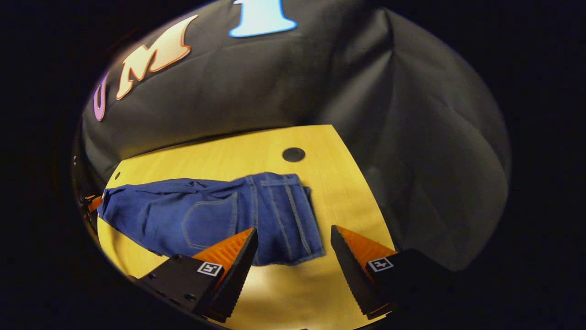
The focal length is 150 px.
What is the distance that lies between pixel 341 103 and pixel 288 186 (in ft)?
1.073

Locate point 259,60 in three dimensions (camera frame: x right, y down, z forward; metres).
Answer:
(-0.081, -0.294, 0.256)

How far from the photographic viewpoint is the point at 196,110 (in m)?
0.308

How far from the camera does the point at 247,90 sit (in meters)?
0.309

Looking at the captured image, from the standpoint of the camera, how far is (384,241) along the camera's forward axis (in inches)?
6.91

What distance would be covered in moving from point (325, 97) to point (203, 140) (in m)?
0.395

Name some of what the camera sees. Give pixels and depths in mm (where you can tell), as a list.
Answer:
- waistband (284,215)
- jeans (197,219): 188 mm
- tabletop (342,177)

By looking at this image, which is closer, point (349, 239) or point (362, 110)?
point (349, 239)

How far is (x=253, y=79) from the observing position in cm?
29.1

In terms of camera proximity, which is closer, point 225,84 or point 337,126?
point 225,84

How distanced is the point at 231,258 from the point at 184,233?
15.7 cm

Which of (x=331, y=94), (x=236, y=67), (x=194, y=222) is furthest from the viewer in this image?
(x=331, y=94)

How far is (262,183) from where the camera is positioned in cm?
24.6

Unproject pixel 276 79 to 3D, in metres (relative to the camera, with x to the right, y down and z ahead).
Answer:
(-0.042, -0.253, 0.303)

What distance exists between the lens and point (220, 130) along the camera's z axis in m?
0.374

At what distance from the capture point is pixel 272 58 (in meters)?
0.258

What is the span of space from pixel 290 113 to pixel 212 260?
403mm

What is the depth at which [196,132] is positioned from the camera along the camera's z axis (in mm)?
353
